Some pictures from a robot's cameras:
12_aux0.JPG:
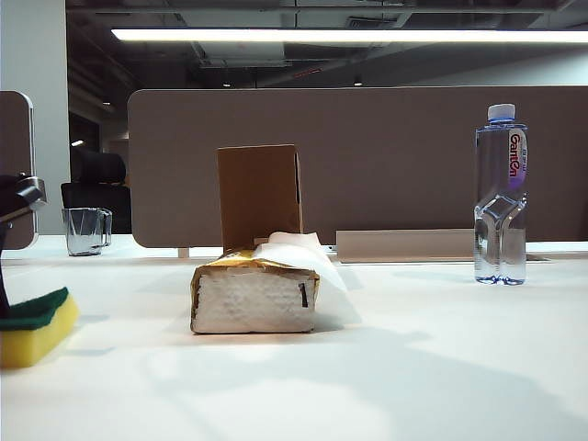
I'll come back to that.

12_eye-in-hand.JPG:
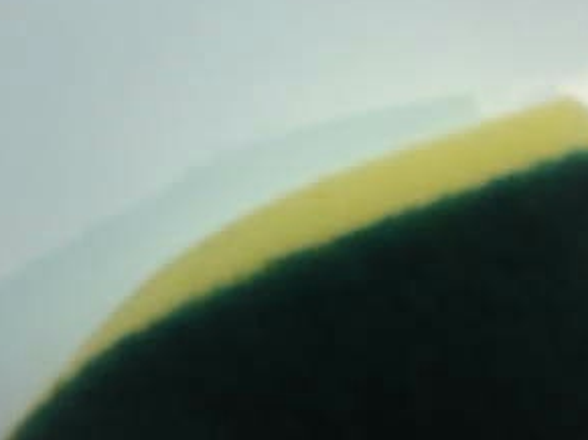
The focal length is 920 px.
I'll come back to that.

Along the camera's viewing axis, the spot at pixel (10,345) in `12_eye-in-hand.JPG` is 0.098m out.
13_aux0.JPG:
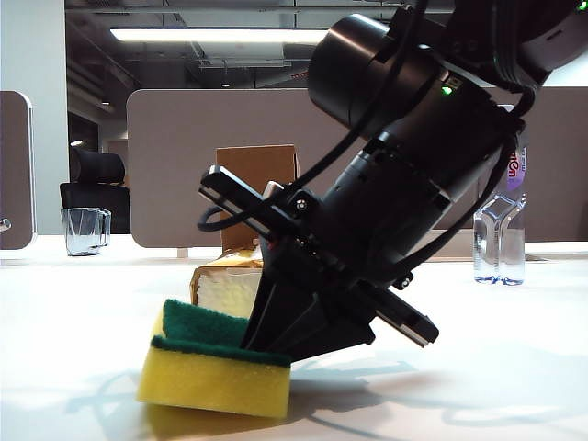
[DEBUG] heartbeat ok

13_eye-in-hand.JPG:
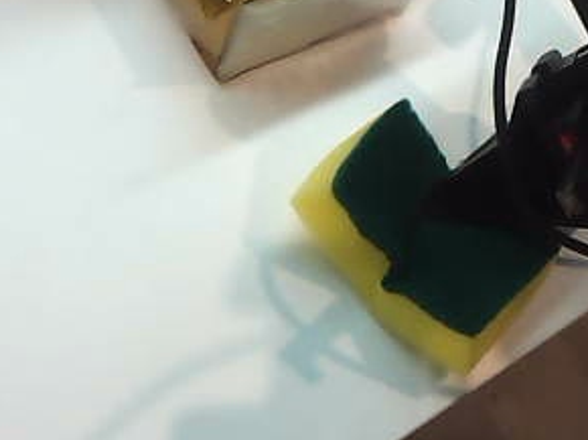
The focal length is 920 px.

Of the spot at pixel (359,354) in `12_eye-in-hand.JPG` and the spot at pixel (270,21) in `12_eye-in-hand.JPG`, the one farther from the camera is the spot at pixel (270,21) in `12_eye-in-hand.JPG`.
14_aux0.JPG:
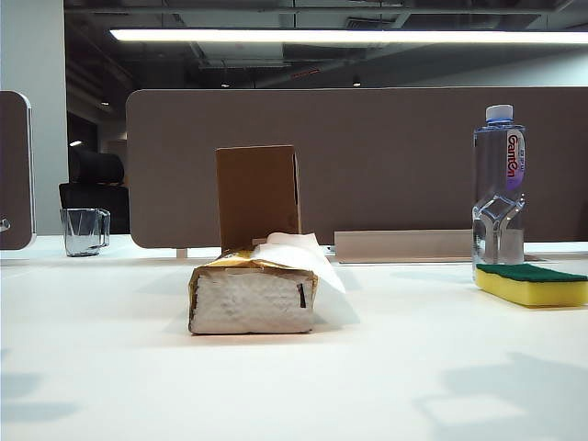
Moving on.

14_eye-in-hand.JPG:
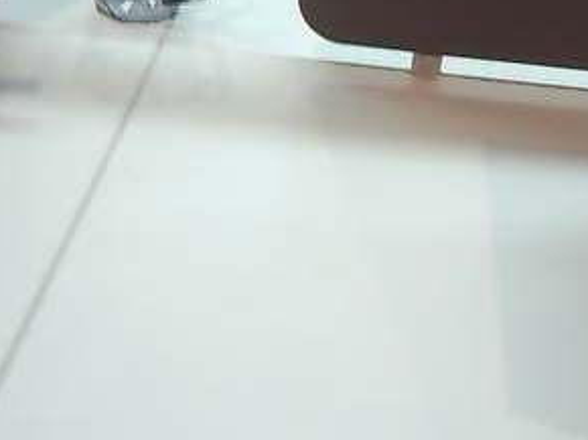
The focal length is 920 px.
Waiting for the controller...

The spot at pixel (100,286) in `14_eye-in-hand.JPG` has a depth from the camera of 0.493m.
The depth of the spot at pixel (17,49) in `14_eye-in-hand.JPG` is 0.702m.
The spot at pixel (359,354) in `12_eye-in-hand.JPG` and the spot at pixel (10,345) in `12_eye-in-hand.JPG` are 0.039m apart.
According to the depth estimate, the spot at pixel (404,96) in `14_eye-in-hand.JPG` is 0.684m from the camera.
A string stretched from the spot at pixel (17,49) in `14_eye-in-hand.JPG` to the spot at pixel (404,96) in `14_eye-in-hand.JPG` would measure 0.280m.
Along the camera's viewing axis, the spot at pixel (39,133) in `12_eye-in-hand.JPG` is 0.097m out.
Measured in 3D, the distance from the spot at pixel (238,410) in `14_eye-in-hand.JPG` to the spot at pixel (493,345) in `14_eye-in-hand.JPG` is 0.135m.
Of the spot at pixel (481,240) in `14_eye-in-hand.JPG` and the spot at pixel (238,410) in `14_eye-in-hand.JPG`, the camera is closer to the spot at pixel (238,410) in `14_eye-in-hand.JPG`.
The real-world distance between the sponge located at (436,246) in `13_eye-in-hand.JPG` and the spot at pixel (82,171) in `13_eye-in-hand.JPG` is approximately 0.141m.
